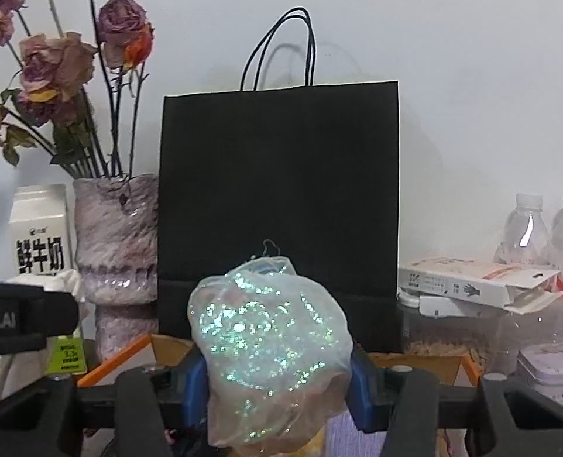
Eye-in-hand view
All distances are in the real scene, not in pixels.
Find the distance between pixel (195,63) and pixel (299,307).
19.5 in
Report the depth value at pixel (299,307).
4.9 in
Find the depth of pixel (75,134).
17.2 in
I need to know: is pixel (505,20) over 30 in from the camera? True or false?
false
Which object, pixel (512,61) or pixel (195,63), has more distance to the camera?
pixel (195,63)
Estimate the real-world distance between pixel (512,61) and pixel (229,33).
14.1 in
How far is pixel (379,191) from me, looking through this camera?
15.1 in
